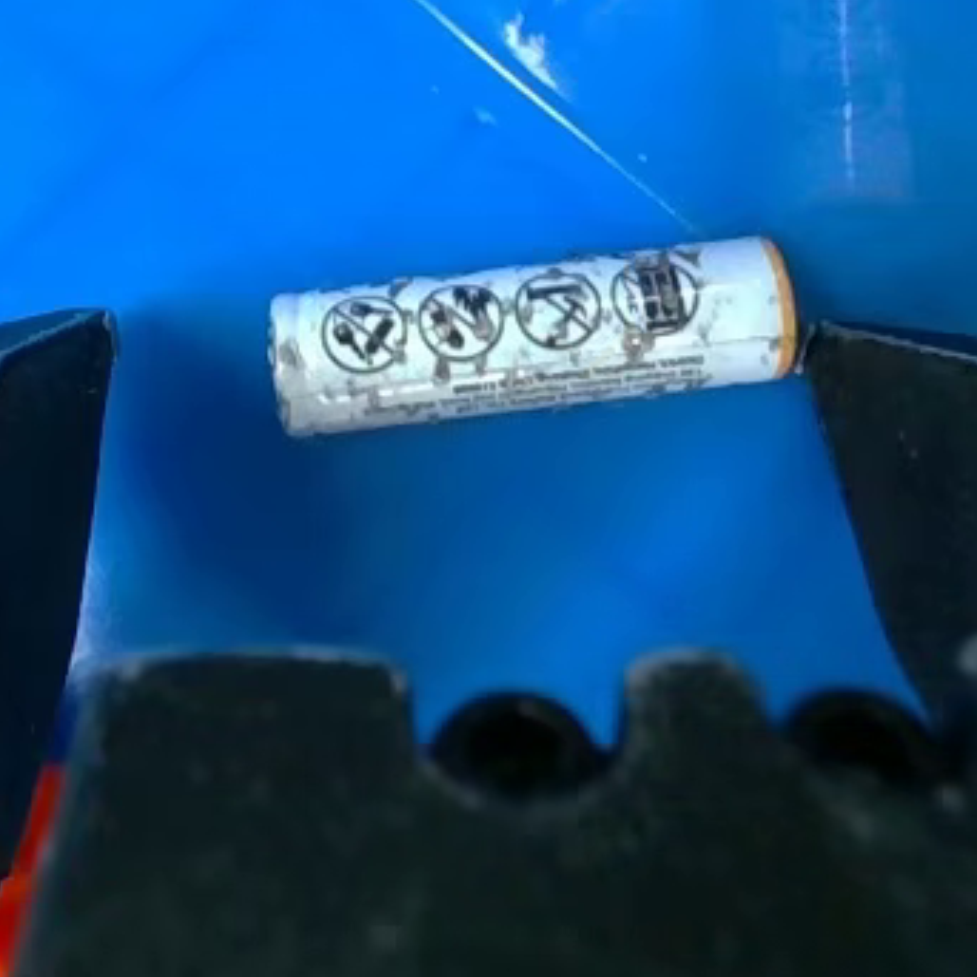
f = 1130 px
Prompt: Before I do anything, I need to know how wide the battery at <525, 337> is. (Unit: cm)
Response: Looks like 1.2 centimetres.

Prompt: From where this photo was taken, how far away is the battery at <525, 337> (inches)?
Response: Looks like 3.8 inches.

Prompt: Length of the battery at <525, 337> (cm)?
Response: Looks like 4.6 centimetres.

